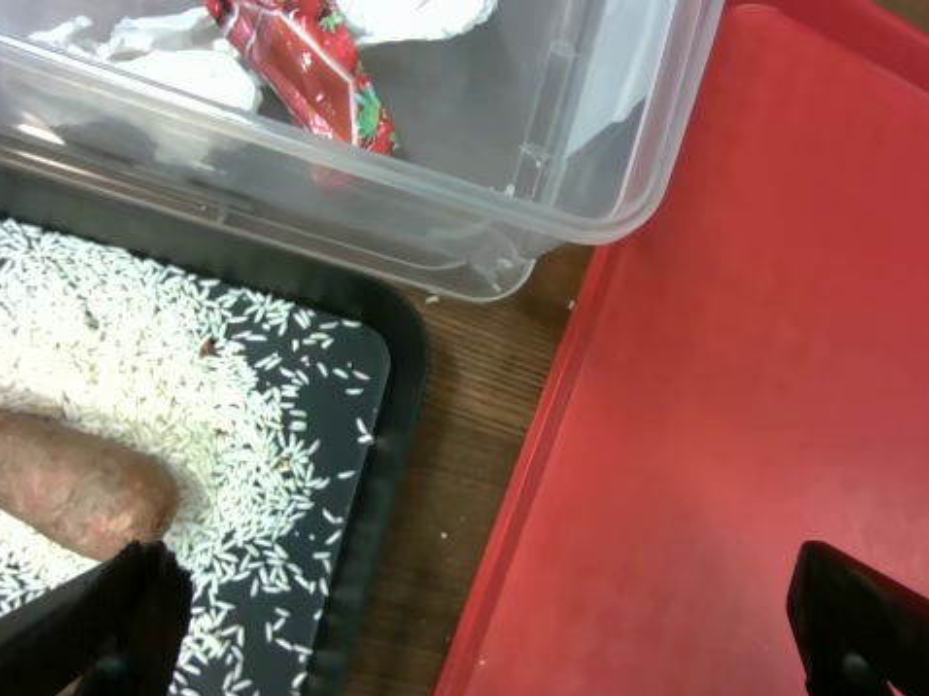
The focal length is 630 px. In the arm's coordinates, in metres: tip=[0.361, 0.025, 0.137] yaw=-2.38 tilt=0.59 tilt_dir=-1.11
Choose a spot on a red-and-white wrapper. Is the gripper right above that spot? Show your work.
Red-and-white wrapper: pixel (309, 76)
Spot straight below the gripper: (407, 480)
Offset right in the picture ≈ -0.039 m
Offset up in the picture ≈ 0.138 m
Picture right, in the arm's axes = (cos(yaw), sin(yaw)) = (cos(-2.38), sin(-2.38)) = (-0.724, -0.690)
Picture up, in the arm's axes = (-sin(yaw), cos(yaw)) = (0.690, -0.724)
Move = offset right · picture right + offset up · picture up = -0.039 · (-0.724, -0.690) + 0.138 · (0.690, -0.724) = (0.123, -0.073) m
New position = tip + move = (0.361, 0.025) + (0.123, -0.073) = (0.484, -0.048) m
Length of the move = √(0.123² + (-0.073)²) = 0.143 m
Lined up (within 0.02 m)? 0.143 ≥ 0.02, so no
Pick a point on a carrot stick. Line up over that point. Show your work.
Carrot stick: pixel (24, 463)
Spot straight below the gripper: (407, 480)
Offset right in the picture ≈ -0.115 m
Offset up in the picture ≈ 0.009 m
Picture right, in the arm's axes = (cos(yaw), sin(yaw)) = (cos(-2.38), sin(-2.38)) = (-0.724, -0.690)
Picture up, in the arm's axes = (-sin(yaw), cos(yaw)) = (0.690, -0.724)
Move = offset right · picture right + offset up · picture up = -0.115 · (-0.724, -0.690) + 0.009 · (0.690, -0.724) = (0.089, 0.073) m
New position = tip + move = (0.361, 0.025) + (0.089, 0.073) = (0.450, 0.098) m
Length of the move = √(0.089² + 0.073²) = 0.115 m
Lined up before moving (within 0.02 m)? 0.115 ≥ 0.02, so no
